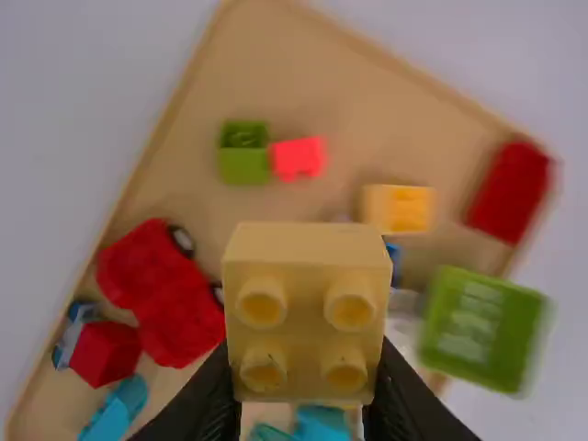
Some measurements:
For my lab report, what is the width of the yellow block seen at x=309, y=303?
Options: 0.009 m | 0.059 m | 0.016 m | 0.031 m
0.031 m
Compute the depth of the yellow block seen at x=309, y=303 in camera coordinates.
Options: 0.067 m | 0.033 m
0.067 m
